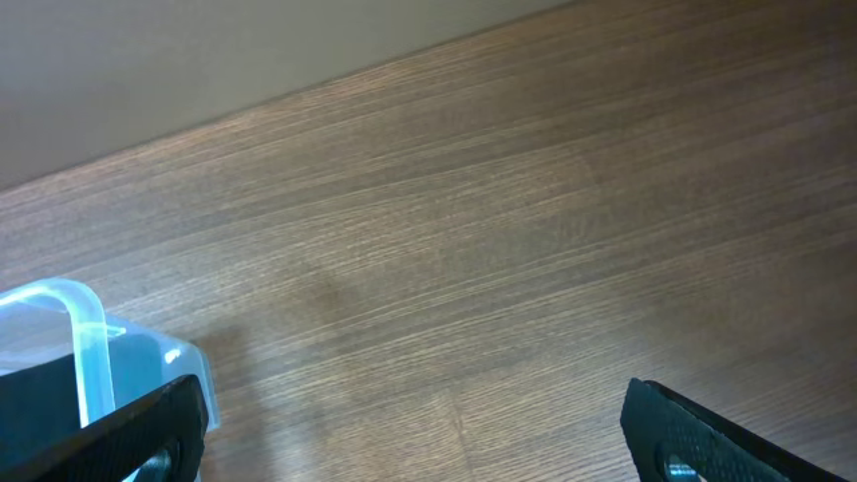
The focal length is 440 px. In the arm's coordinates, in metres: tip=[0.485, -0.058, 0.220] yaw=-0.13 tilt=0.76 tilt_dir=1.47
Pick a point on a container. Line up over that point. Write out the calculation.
Container: pixel (114, 348)
Where the gripper would land: (433, 390)
Error right in the image ≈ -0.159 m
Error up in the image ≈ 0.019 m
Image right, in the arm's axes = (cos(yaw), sin(yaw)) = (cos(-0.13), sin(-0.13)) = (0.992, -0.130)
Image up, in the arm's axes = (-sin(yaw), cos(yaw)) = (0.130, 0.992)
Move = error right * image right + error up * image up = -0.159 * (0.992, -0.130) + 0.019 * (0.130, 0.992) = (-0.155, 0.040) m
New position = tip + move = (0.485, -0.058) + (-0.155, 0.040) = (0.330, -0.018) m
Distance to move = sqrt((-0.155)^2 + 0.040^2) = 0.160 m
Lined up before moving (within 0.02 m)? 0.160 >= 0.02, so no
